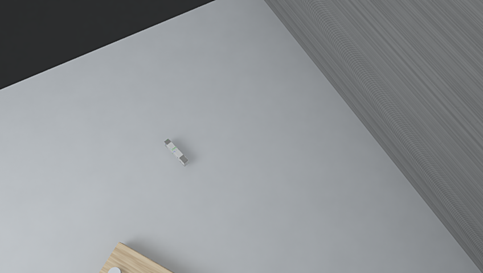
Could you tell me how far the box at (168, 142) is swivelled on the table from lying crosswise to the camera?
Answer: 46 deg.
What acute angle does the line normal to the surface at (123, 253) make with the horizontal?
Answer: 90 deg.
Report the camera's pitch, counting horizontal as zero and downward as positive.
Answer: 67 deg.
